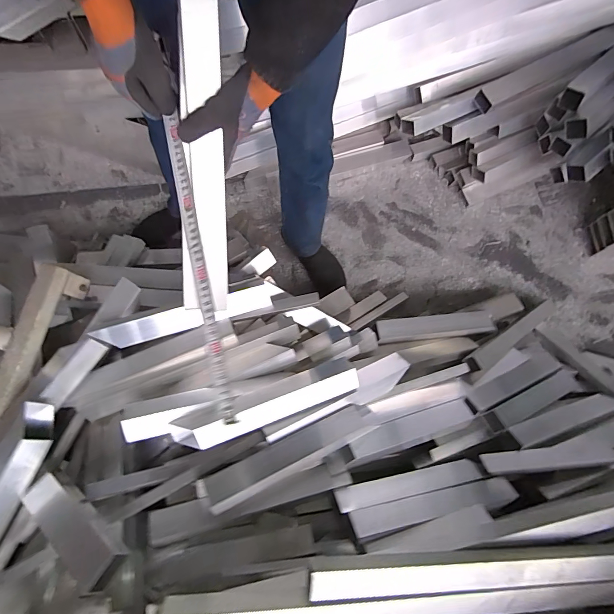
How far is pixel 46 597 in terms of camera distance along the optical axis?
0.561m

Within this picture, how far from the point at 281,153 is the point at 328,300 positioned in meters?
0.392

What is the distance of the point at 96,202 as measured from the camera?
109.7 cm

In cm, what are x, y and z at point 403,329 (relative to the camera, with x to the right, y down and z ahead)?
(26.5, 6.0, 97.1)

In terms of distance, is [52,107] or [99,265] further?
[52,107]

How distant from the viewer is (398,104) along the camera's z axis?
113.0 centimetres

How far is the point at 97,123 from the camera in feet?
3.576

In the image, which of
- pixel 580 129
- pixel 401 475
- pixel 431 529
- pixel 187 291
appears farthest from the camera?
pixel 580 129

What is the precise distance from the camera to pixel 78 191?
110.5 cm

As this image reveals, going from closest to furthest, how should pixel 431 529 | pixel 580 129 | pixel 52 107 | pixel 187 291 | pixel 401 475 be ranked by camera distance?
pixel 187 291 → pixel 431 529 → pixel 401 475 → pixel 580 129 → pixel 52 107

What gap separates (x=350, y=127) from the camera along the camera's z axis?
46.98 inches

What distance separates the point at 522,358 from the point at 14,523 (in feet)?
3.801

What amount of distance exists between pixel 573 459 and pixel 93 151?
5.058 feet

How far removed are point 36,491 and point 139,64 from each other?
2.274 feet

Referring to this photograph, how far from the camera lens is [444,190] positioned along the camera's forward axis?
1.169 metres

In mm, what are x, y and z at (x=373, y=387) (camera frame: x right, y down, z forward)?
(139, 169, 746)

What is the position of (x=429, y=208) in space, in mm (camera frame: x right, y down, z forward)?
(402, -326, 1164)

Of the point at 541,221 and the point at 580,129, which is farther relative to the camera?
the point at 541,221

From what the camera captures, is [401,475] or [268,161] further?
[268,161]

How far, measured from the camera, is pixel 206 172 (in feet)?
1.533

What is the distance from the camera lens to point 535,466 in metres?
0.792

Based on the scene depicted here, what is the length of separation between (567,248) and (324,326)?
83.7 cm

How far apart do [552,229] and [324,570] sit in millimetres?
1178
